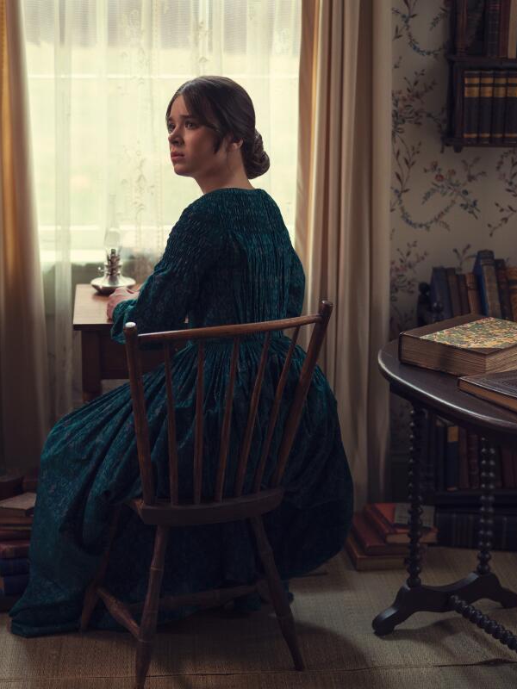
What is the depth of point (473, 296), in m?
3.332
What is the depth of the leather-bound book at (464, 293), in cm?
334.4
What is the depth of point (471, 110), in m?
3.215
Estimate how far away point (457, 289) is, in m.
3.338
